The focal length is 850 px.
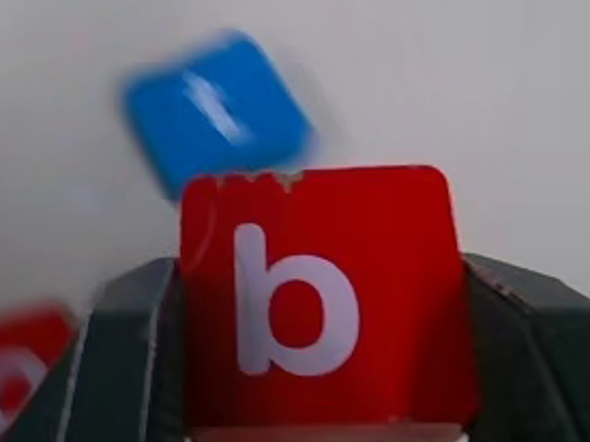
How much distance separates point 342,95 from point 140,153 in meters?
0.045

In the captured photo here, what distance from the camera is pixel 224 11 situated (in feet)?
0.630

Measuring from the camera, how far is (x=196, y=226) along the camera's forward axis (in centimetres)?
10.2

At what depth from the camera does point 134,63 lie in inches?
7.10

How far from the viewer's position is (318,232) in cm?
10.1

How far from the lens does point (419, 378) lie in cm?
9.4

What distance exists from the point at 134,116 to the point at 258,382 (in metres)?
0.087

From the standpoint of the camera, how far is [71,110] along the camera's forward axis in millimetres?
171

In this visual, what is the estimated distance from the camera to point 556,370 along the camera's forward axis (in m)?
0.074

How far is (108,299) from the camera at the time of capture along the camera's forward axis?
0.283 ft

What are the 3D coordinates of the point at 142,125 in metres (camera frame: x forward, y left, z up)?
(0.165, 0.030, 0.019)

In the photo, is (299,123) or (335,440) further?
(299,123)

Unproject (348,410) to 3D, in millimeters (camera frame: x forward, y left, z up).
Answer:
(93, -6, -21)

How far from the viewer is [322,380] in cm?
9.4

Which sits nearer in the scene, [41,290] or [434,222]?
[434,222]

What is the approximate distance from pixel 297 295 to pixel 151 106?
0.081 m

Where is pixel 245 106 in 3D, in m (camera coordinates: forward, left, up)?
(0.168, 0.010, 0.023)

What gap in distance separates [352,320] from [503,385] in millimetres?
19

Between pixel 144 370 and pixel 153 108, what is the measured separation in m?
0.102

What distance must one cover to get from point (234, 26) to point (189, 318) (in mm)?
107
